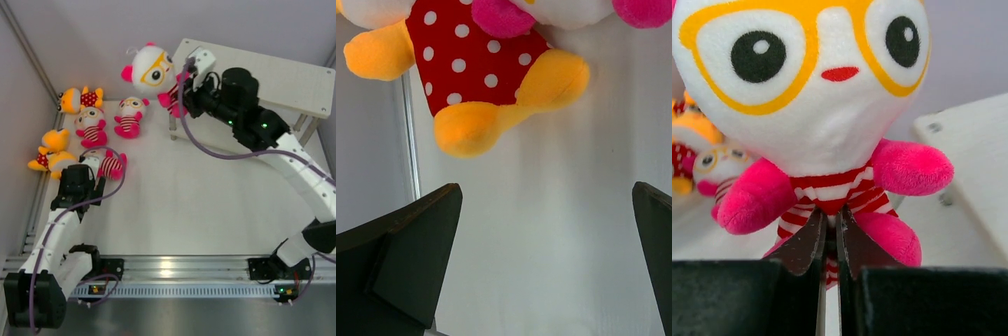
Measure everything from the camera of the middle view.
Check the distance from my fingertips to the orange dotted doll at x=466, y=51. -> about 9.1 cm
